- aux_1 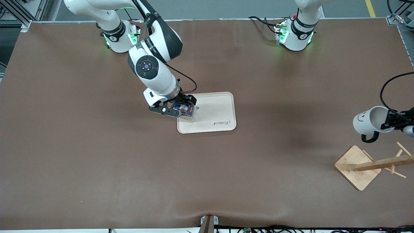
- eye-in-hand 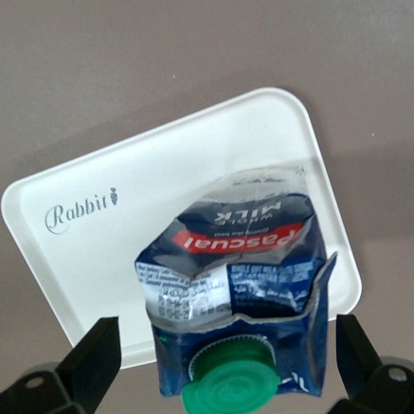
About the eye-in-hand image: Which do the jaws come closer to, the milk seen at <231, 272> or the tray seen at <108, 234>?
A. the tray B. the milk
B. the milk

